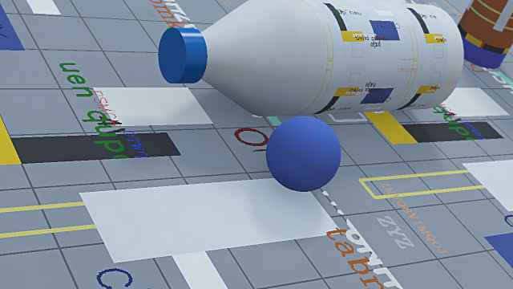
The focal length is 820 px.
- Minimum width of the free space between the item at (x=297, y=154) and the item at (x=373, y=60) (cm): 1.9 centimeters
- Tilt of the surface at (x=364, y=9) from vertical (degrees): 88°
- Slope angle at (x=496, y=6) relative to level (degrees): 90°
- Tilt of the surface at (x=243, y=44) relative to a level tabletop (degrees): 48°
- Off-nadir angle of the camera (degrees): 58°
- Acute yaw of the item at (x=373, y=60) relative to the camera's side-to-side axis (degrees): 31°
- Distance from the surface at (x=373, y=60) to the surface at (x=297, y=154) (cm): 9.8 centimeters
